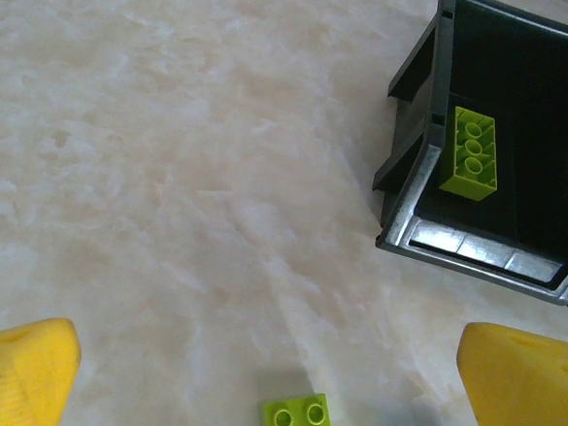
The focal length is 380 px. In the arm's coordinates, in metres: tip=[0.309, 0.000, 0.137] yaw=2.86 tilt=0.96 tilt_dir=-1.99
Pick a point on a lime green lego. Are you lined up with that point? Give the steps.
Lime green lego: at (469, 156)
Going straight down, the gripper lands at: (220, 373)
Error right in the picture ≈ 0.162 m
Error up in the picture ≈ 0.141 m
Picture right, in the arm's axes = (cos(yaw), sin(yaw)) = (cos(2.86), sin(2.86)) = (-0.961, 0.278)
Picture up, in the arm's axes = (-sin(yaw), cos(yaw)) = (-0.278, -0.961)
Move = error right × picture right + error up × picture up = 0.162 × (-0.961, 0.278) + 0.141 × (-0.278, -0.961) = (-0.195, -0.090) m
Goal = tip + move = (0.309, 0.000) + (-0.195, -0.090) = (0.114, -0.090) m
Length of the move = √((-0.195)² + (-0.090)²) = 0.215 m
Lined up (within 0.02 m)? 0.215 ≥ 0.02, so no
